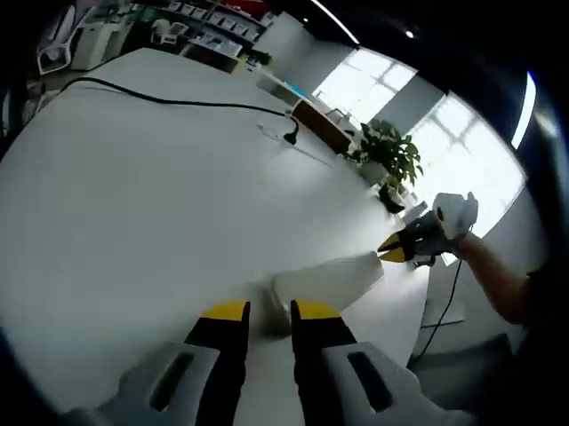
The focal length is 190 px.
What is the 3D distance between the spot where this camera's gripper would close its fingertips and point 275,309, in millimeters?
47

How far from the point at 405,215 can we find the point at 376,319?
111.0cm

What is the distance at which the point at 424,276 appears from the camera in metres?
0.67

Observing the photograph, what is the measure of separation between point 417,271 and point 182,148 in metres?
0.89

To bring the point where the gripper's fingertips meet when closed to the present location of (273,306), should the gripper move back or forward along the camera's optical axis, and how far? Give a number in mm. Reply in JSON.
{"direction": "forward", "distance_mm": 33}

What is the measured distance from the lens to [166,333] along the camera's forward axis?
0.296 feet

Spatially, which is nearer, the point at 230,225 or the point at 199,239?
the point at 199,239

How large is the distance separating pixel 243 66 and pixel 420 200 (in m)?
3.17

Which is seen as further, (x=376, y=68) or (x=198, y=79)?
(x=376, y=68)

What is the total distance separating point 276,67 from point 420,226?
19.397 feet

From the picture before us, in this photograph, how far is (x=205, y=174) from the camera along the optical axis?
0.21 m

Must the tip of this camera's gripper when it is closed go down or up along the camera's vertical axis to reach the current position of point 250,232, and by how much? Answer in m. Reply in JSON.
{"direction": "up", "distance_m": 0.032}

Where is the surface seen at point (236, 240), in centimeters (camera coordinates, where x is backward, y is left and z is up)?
(-18.0, 4.1, -2.4)

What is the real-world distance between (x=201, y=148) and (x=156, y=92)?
19.6 centimetres

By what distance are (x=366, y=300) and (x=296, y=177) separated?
0.25m

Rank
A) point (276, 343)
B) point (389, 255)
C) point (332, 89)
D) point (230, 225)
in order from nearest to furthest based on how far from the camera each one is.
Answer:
1. point (276, 343)
2. point (230, 225)
3. point (389, 255)
4. point (332, 89)

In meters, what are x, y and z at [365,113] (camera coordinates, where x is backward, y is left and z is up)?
(-2.747, -1.571, 1.829)

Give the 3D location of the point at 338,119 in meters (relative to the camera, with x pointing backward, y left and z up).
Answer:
(-2.843, -1.041, 1.661)

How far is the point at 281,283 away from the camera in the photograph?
16.9cm

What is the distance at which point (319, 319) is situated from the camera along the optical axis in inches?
3.81

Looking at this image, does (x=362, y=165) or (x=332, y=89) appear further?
(x=332, y=89)

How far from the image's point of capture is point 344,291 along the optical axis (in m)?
0.22

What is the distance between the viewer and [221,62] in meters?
3.26

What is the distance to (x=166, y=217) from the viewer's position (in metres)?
0.14

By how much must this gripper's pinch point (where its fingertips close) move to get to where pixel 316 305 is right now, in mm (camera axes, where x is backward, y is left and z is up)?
(12, -28, -9)

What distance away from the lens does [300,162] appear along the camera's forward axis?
1.388 ft

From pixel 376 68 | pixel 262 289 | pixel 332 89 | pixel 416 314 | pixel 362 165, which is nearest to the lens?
pixel 262 289
